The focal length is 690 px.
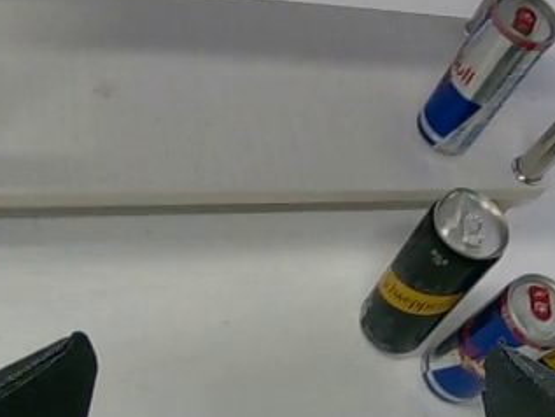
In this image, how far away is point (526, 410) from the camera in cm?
11.7

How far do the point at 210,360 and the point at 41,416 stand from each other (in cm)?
38.8

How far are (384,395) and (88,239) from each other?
0.26m

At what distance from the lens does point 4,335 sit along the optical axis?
0.47 m

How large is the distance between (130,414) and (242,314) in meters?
0.11

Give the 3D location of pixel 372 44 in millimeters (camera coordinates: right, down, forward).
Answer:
(85, -144, 623)

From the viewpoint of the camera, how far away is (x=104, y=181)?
0.48 m

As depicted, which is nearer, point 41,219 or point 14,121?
point 14,121

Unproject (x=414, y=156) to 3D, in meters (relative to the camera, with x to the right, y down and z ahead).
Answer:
(0.113, -0.042, 0.567)

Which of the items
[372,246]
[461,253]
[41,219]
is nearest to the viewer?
[461,253]

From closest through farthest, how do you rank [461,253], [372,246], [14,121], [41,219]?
[461,253]
[14,121]
[41,219]
[372,246]

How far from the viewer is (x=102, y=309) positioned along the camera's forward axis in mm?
501

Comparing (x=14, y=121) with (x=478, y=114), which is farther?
(x=478, y=114)

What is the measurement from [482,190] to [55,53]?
35.2cm

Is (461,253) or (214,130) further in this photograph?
(214,130)

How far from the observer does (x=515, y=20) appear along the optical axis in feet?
1.57

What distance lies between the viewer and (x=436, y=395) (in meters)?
0.53

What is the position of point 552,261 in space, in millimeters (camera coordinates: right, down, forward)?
(260, 50, 632)

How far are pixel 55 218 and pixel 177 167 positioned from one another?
107 millimetres

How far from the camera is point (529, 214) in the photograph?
25.82 inches

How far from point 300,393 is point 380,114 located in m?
0.24

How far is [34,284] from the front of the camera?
49.9 centimetres

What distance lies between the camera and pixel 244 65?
57.1 cm
